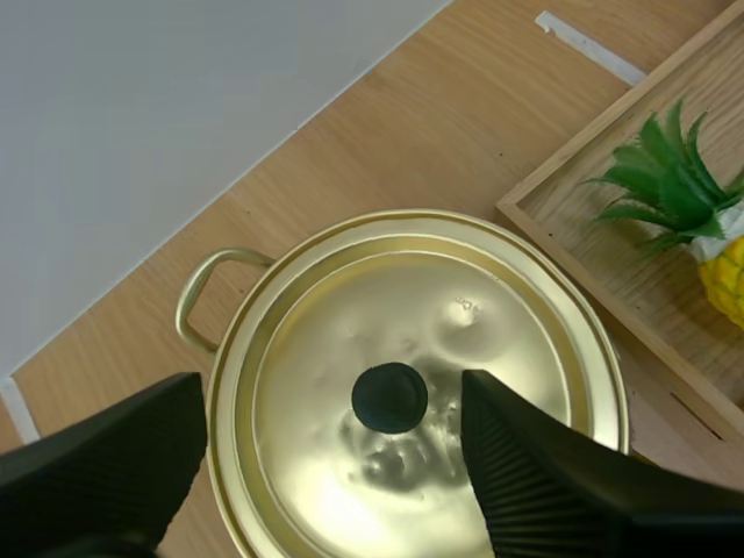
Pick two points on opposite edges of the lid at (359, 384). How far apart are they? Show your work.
Actual span ≈ 16.7 cm
Opposite edges: (213, 384), (621, 384)
Apparent span = 621 − 213 = 408 px
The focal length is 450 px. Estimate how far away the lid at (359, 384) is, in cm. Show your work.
Distance from the camera = focal length × actual span / apparent span = 450 × 16.7 / 408 = 18.4 cm
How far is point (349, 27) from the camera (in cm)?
28.7
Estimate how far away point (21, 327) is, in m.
0.29
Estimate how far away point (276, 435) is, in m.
0.20
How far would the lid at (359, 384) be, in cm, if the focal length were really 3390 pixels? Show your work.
Distance from the camera = focal length × actual span / apparent span = 3390 × 16.7 / 408 = 138.8 cm
